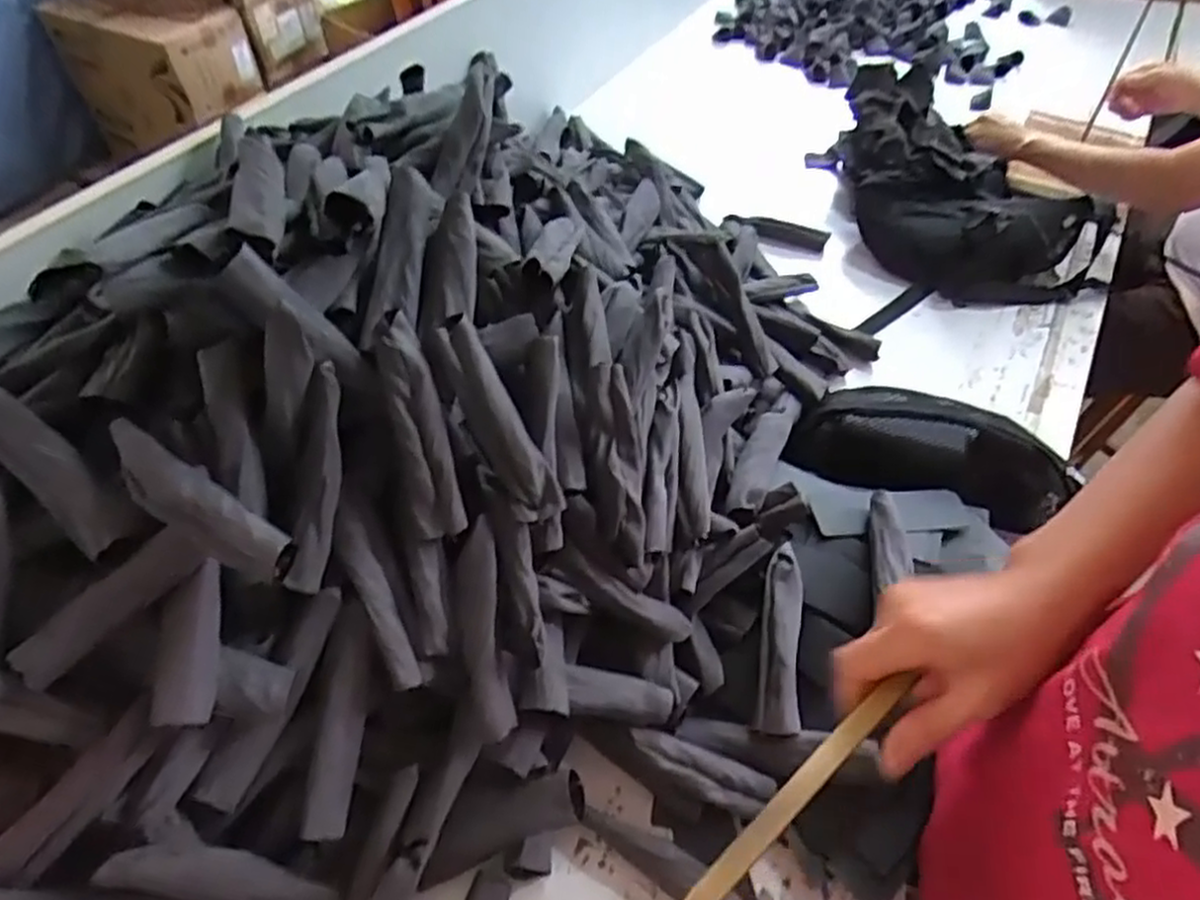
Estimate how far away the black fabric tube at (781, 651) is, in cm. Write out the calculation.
Edge pixels: (783, 542), (779, 736)
Physical span ≈ 15.4 cm
Span in pixels = √((783 − 779)² + (736 − 542)²) = 194 px
Focal length ≈ 730 px
Distance = focal length × physical span ÷ span in pixels = 730 × 15.4 ÷ 194 = 57.9 cm
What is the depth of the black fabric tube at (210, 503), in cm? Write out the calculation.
Edge pixels: (110, 428), (281, 554)
Physical span ≈ 12.1 cm
Span in pixels = √((281 − 110)² + (554 − 428)²) = 212 px
Distance = focal length × physical span ÷ span in pixels = 730 × 12.1 ÷ 212 = 41.7 cm
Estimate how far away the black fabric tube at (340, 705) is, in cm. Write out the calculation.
Edge pixels: (358, 601), (321, 842)
Physical span ≈ 16.5 cm
Span in pixels = √((358 − 321)² + (842 − 601)²) = 244 px
Distance = focal length × physical span ÷ span in pixels = 730 × 16.5 ÷ 244 = 49.4 cm
